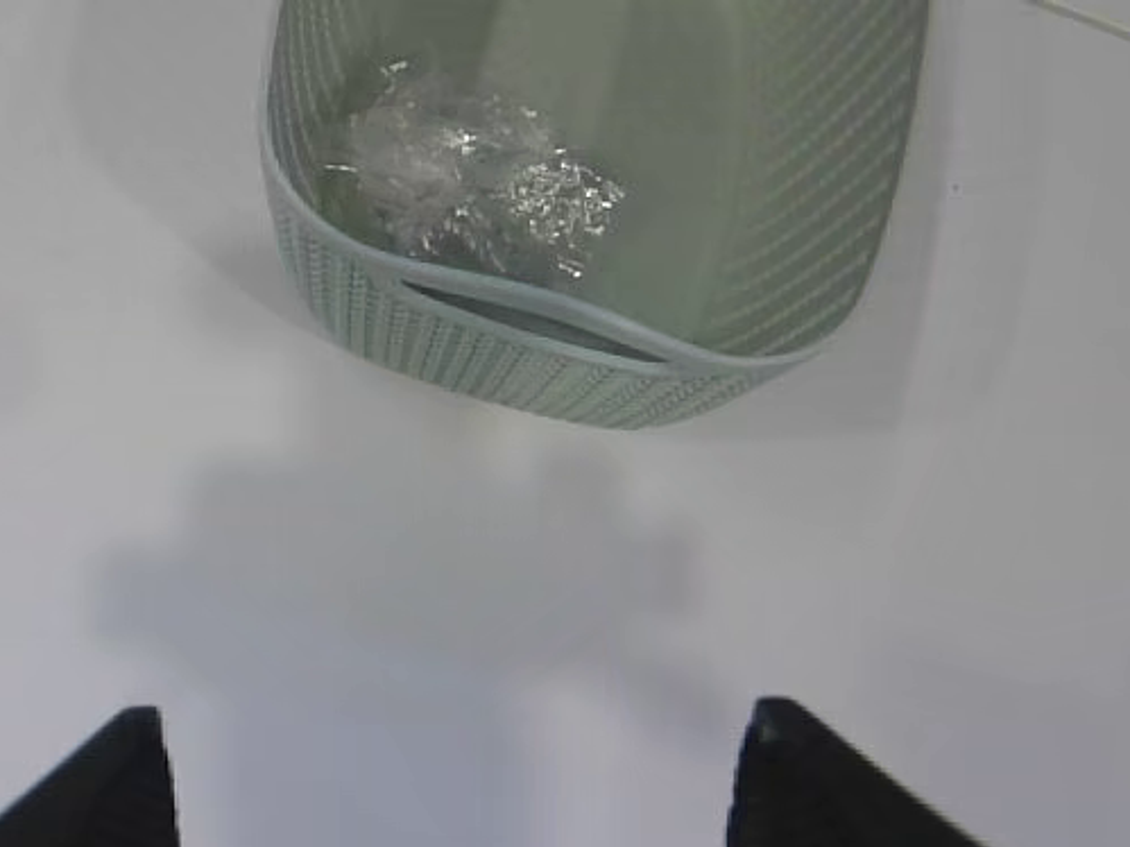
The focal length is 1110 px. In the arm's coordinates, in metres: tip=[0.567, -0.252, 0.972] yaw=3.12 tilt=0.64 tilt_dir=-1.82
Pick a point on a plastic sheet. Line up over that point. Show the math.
Plastic sheet: pixel (458, 184)
Where the gripper would land: (322, 725)
Error right in the image ≈ 0.035 m
Error up in the image ≈ 0.153 m
Image right, in the arm's axes = (cos(yaw), sin(yaw)) = (cos(3.12), sin(3.12)) = (-1.000, 0.022)
Image up, in the arm's axes = (-sin(yaw), cos(yaw)) = (-0.022, -1.000)
Move = error right × image right + error up × image up = 0.035 × (-1.000, 0.022) + 0.153 × (-0.022, -1.000) = (-0.038, -0.152) m
Target = tip + move = (0.567, -0.252) + (-0.038, -0.152) = (0.529, -0.404) m
Length of the move = √((-0.038)² + (-0.152)²) = 0.157 m
Lined up to begin with (within 0.02 m)? 0.157 ≥ 0.02, so no
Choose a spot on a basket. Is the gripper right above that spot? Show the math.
Basket: pixel (481, 365)
Where the gripper would land: (322, 725)
Error right in the image ≈ 0.036 m
Error up in the image ≈ 0.091 m
Image right, in the arm's axes = (cos(yaw), sin(yaw)) = (cos(3.12), sin(3.12)) = (-1.000, 0.022)
Image up, in the arm's axes = (-sin(yaw), cos(yaw)) = (-0.022, -1.000)
Move = error right × image right + error up × image up = 0.036 × (-1.000, 0.022) + 0.091 × (-0.022, -1.000) = (-0.038, -0.090) m
Target = tip + move = (0.567, -0.252) + (-0.038, -0.090) = (0.529, -0.342) m
Length of the move = √((-0.038)² + (-0.090)²) = 0.098 m
Lined up (within 0.02 m)? 0.098 ≥ 0.02, so no
